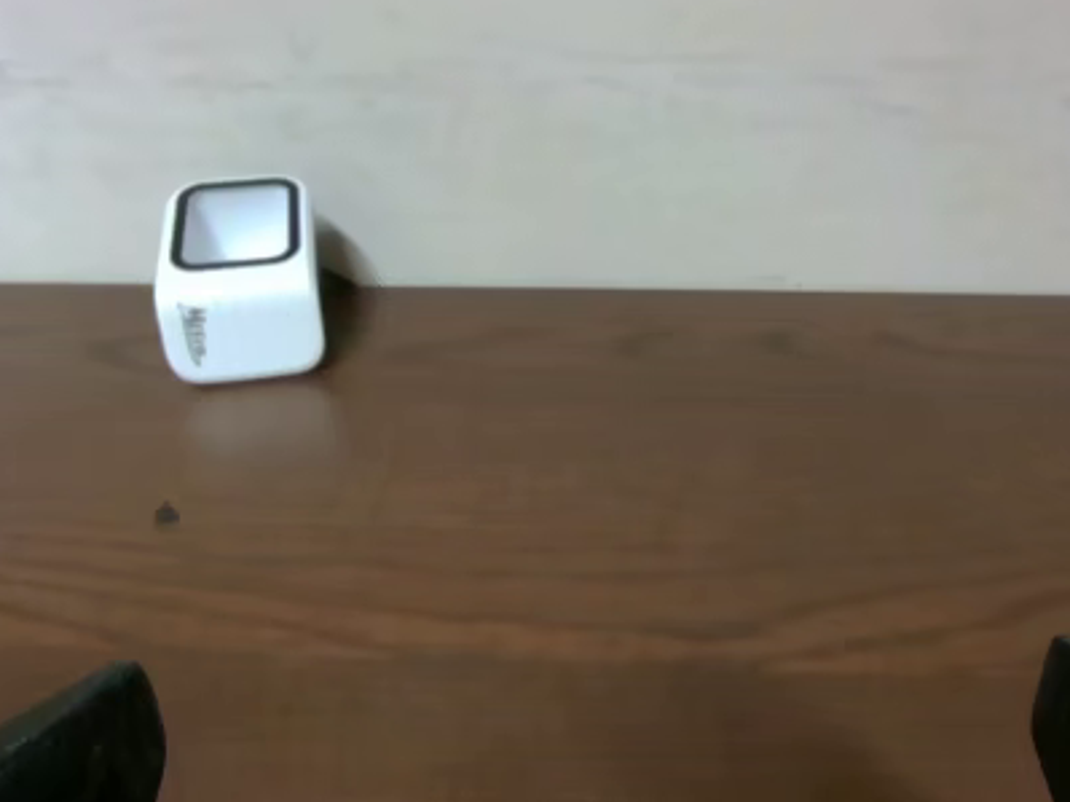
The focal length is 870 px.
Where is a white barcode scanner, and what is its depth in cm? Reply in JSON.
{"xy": [240, 274], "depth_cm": 47.0}
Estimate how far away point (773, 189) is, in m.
0.553
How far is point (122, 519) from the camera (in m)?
0.391
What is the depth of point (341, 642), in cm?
32.8
